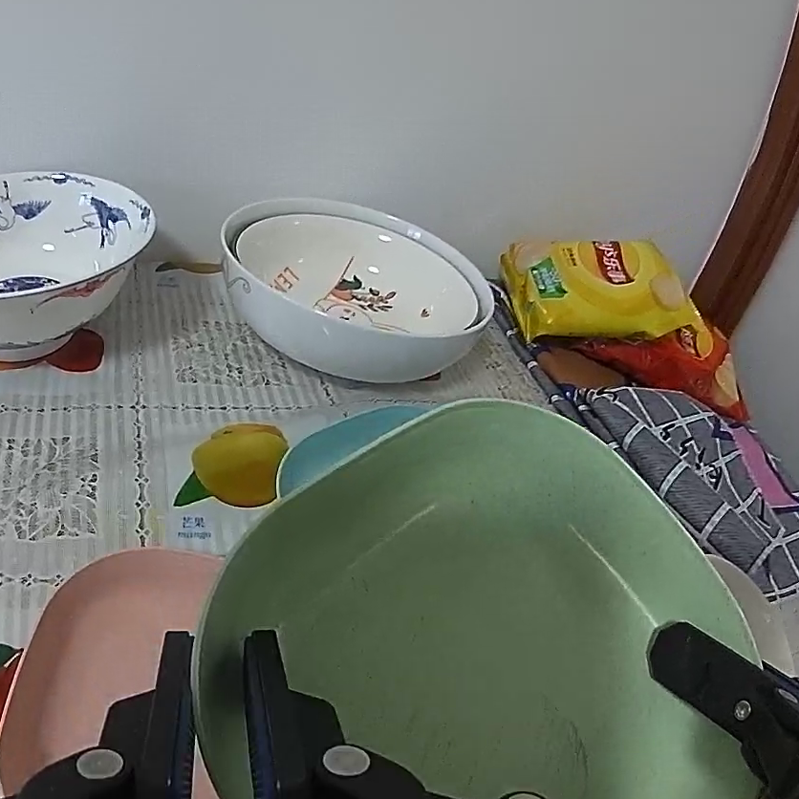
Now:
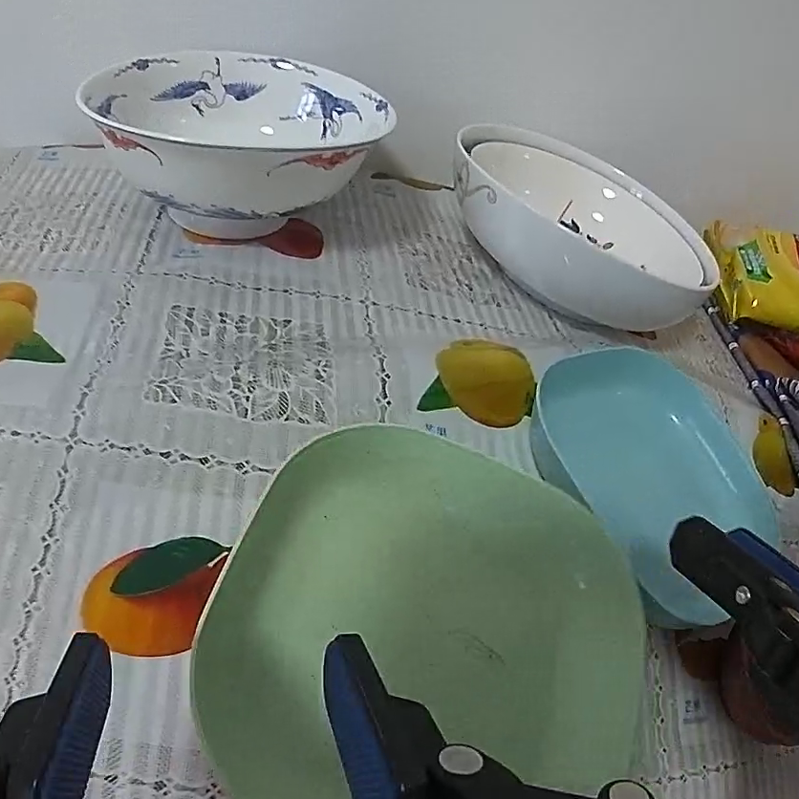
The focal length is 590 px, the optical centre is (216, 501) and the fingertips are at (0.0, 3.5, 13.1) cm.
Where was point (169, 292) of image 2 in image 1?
out of view
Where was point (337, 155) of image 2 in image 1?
[91, 283]
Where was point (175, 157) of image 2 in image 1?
out of view
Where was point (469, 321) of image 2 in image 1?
[235, 406]
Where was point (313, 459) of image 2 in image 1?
[79, 584]
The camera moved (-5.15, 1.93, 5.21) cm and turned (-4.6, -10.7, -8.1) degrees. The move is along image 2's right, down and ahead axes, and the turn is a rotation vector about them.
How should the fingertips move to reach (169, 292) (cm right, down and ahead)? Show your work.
Match in image 1: out of view, so can't triangulate
Depth ≈ 28.5 cm
Right of the camera ≈ -2.4 cm
Down from the camera ≈ -10.6 cm
Offset = (right, down, depth) − fingertips = (-2.4, -10.6, 28.5) − (0.0, 3.5, 13.1) = (-2.4, -14.1, 15.4) cm
Between the fingers? no
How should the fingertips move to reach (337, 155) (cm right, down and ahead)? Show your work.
Match in image 1: (91, 283)
Lens distortion: too large to triangulate
Depth ≈ 24.2 cm
Right of the camera ≈ 5.8 cm
Down from the camera ≈ -16.5 cm
Offset = (right, down, depth) − fingertips = (5.8, -16.5, 24.2) − (0.0, 3.5, 13.1) = (5.8, -20.0, 11.1) cm
Between the fingers? no
